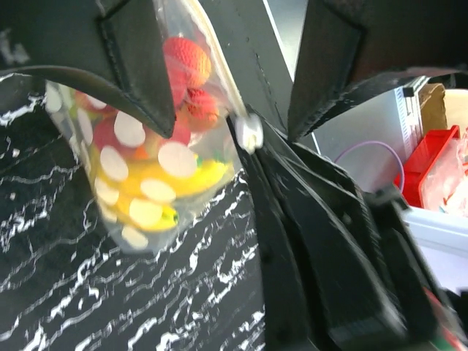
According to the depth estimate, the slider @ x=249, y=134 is 15 cm from the camera.
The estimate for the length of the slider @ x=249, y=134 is 2 cm.
